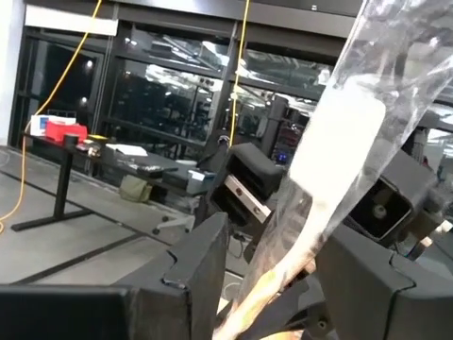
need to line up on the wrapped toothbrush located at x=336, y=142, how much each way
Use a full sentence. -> For a straight-on approach to the wrapped toothbrush located at x=336, y=142, shift the end effector 15 mm to the right and 36 mm up.
